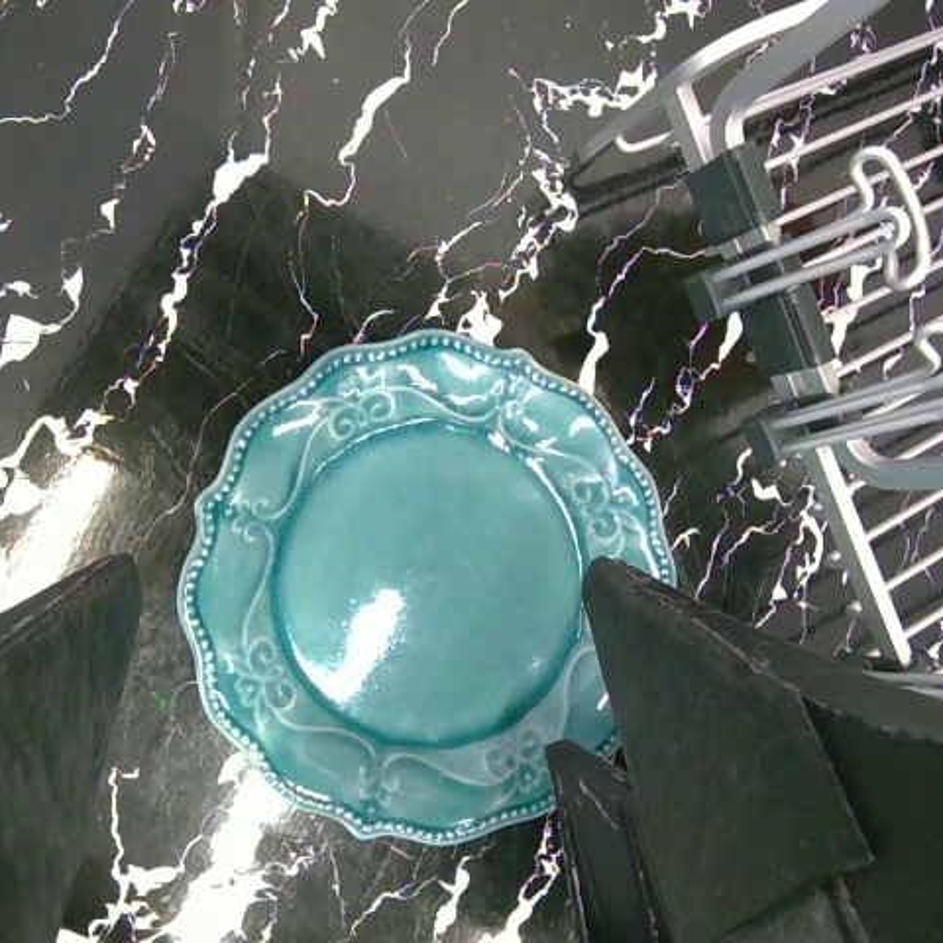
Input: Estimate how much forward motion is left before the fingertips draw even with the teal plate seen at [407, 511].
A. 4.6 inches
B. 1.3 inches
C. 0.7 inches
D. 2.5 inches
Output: A. 4.6 inches
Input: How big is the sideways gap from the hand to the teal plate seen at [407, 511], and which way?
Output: Right by 0.5 inches.
